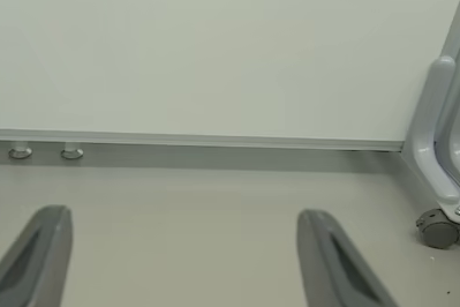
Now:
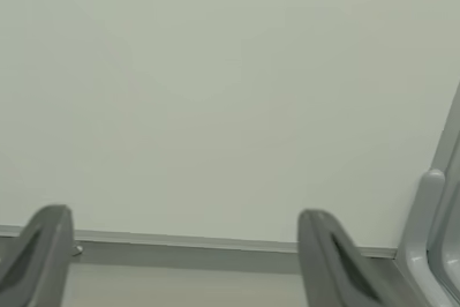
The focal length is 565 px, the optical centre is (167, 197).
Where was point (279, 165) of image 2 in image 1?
[283, 56]
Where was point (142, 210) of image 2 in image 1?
[142, 108]
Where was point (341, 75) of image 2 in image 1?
out of view
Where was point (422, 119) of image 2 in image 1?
[434, 1]
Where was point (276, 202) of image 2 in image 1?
[280, 95]
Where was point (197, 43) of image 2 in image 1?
out of view
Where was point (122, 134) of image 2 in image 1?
[118, 26]
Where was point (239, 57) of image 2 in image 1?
out of view
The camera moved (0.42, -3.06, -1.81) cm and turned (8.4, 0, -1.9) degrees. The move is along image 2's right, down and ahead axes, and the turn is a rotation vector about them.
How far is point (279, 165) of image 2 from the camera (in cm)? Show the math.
In image 1: (283, 56)
Lens distortion: small
Without the rotation = (283, 56) rotated by (-8.4, 0, 1.9) degrees = (283, 145)
Disparity in y = 145 - 165 = -20 px
Pixels from centre = 145 - 197 = -52 px
Depth = (focal length * move down - pixels from centre * move ahead) / disparity = (565 * (-3.06) - (-52) * (-1.81)) / (-20) = (-1728.9 - 94.12) / (-20) = -1823.02 / (-20) = 91.2 cm
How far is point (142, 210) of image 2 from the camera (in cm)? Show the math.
In image 1: (142, 108)
Lens distortion: small
Without the rotation = (142, 108) rotated by (-8.4, 0, 1.9) degrees = (144, 191)
Disparity in y = 191 - 210 = -19 px
Pixels from centre = 191 - 197 = -6 px
Depth = (focal length * move down - pixels from centre * move ahead) / disparity = (565 * (-3.06) - (-6) * (-1.81)) / (-19) = (-1728.9 - 10.86) / (-19) = -1739.76 / (-19) = 91.6 cm
